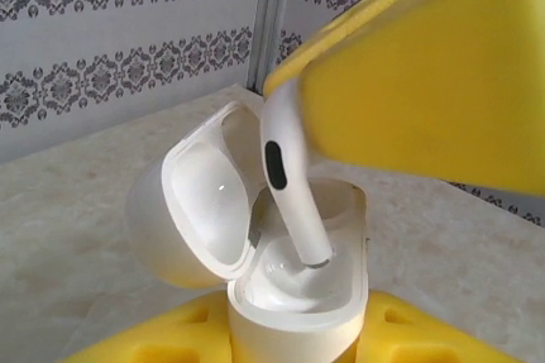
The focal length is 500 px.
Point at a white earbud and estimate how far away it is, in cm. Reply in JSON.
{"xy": [287, 167], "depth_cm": 8.0}
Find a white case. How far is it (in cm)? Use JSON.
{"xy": [296, 319], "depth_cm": 7.0}
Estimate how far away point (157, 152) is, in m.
0.680
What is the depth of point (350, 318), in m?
0.071
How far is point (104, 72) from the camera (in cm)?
69.0
